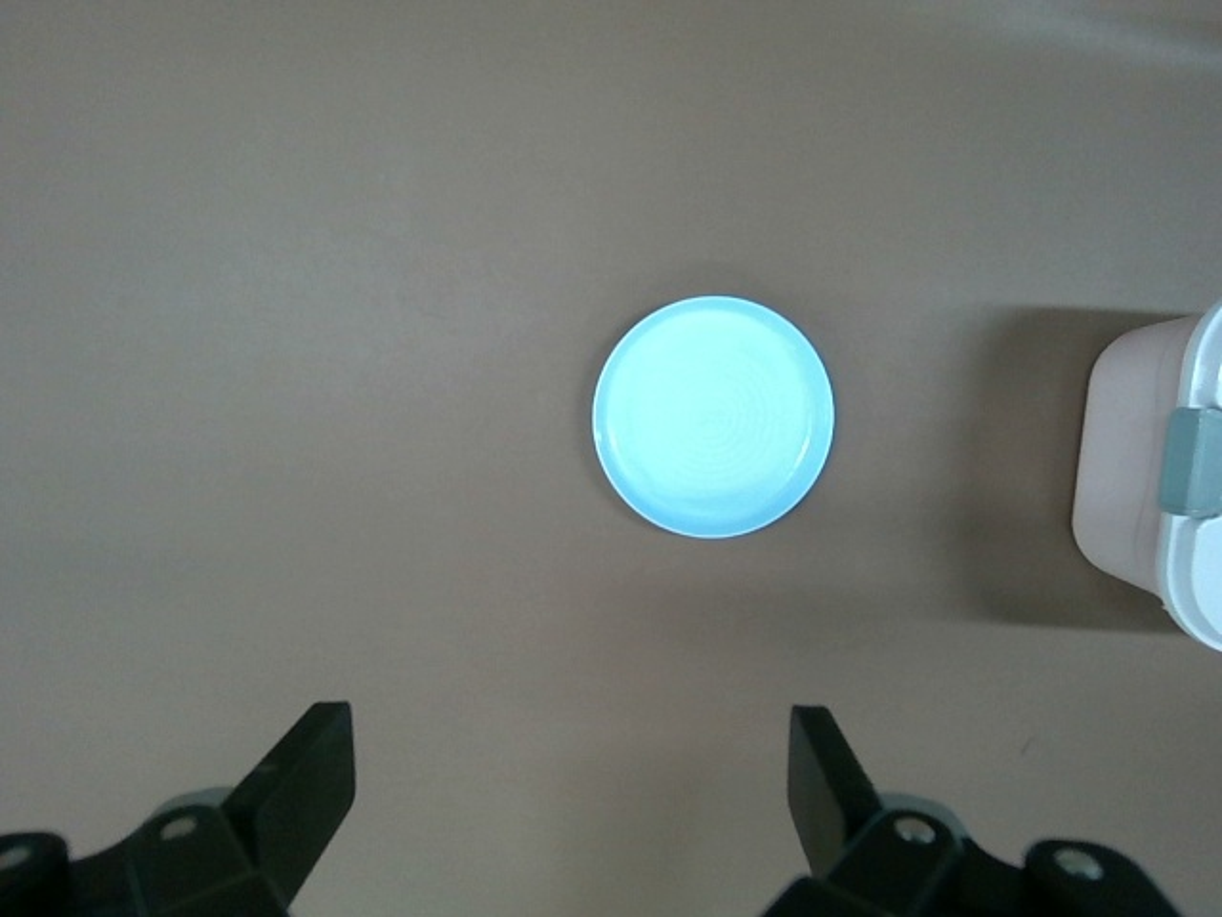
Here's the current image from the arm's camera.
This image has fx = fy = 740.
Let me know whether the blue plate @ (715, 409) exceeds 80 mm in width.
A) No B) Yes
B) Yes
If I'm looking through this camera, how far away is the blue plate @ (715, 409)?
A) 583 mm B) 987 mm C) 1670 mm
A) 583 mm
